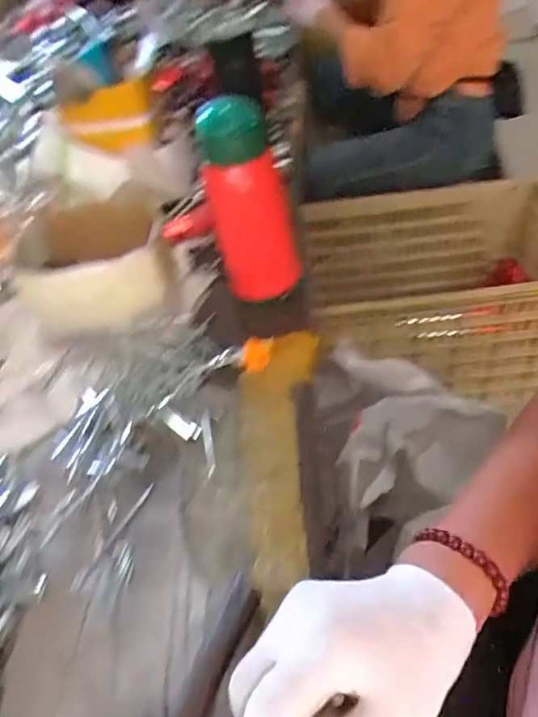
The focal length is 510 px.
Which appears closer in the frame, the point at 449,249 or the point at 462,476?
the point at 462,476

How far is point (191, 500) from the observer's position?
1.353 feet

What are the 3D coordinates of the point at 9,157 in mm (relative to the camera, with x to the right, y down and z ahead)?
(-357, -277, 703)

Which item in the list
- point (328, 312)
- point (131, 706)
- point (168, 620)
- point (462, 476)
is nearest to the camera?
point (131, 706)

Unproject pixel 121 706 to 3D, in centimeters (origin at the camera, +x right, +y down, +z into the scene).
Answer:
(-9.0, 21.4, 31.4)

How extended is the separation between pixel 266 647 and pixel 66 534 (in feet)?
0.685

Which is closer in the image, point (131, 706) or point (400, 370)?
point (131, 706)

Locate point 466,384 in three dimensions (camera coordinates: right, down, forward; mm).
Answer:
(444, 59, 1151)

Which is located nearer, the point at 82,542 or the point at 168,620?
the point at 168,620

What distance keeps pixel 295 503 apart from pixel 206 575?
84mm

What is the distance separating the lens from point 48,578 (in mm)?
371

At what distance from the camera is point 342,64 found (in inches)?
57.75

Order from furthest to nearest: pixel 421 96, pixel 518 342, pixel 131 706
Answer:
pixel 421 96
pixel 518 342
pixel 131 706

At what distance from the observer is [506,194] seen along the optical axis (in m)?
1.259

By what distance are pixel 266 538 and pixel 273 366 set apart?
18.0 centimetres

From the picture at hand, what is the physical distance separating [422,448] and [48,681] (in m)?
0.540

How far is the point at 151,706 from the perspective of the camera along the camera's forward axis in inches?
12.24

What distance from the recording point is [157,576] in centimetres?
37.1

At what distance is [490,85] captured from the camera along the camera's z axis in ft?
4.619

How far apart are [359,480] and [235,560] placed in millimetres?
375

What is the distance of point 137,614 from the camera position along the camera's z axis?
35.5 cm

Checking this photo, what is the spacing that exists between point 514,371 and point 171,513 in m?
0.949

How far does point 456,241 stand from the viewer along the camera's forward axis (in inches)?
55.42
